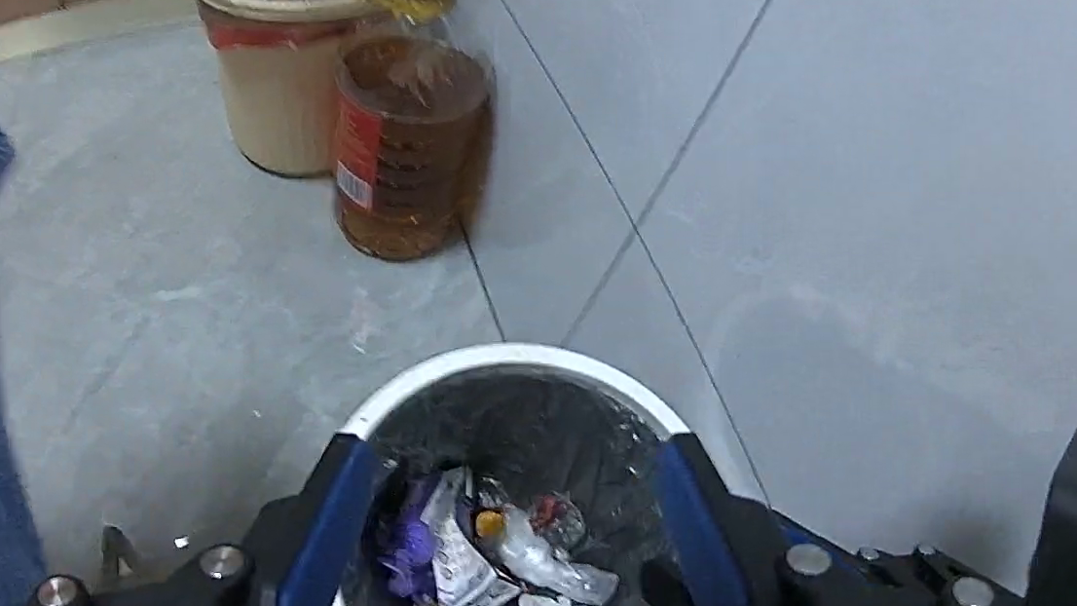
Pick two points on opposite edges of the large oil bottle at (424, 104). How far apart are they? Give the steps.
Actual span ≈ 14.5 cm
Endpoints: (339, 102), (488, 106)
Span in the image = sqrt((488 - 339)^2 + (106 - 102)^2) = 149 px
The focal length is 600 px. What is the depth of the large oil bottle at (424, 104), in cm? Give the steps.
Distance from the camera = focal length * actual span / span in the image = 600 * 14.5 / 149 = 58.4 cm
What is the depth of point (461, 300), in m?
0.699
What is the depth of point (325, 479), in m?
0.098
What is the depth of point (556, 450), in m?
0.430
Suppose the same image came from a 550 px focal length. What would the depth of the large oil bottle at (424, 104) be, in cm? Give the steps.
Distance from the camera = focal length * actual span / span in the image = 550 * 14.5 / 149 = 53.5 cm
